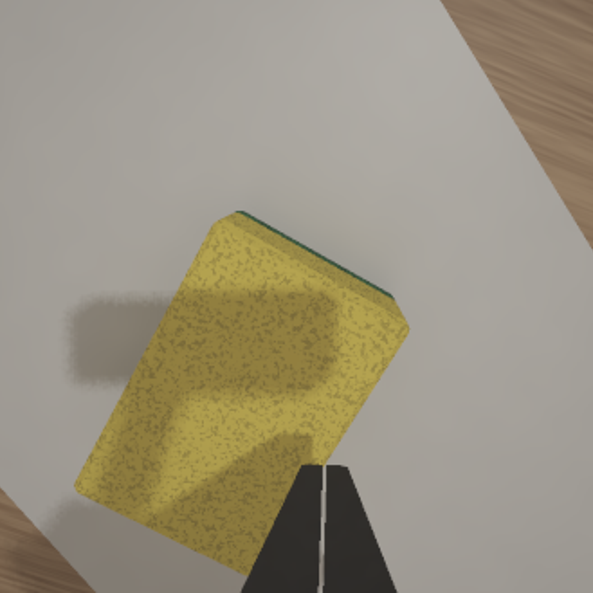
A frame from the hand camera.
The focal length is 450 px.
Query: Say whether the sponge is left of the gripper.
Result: Yes
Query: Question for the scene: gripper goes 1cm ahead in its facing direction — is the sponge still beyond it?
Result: Yes
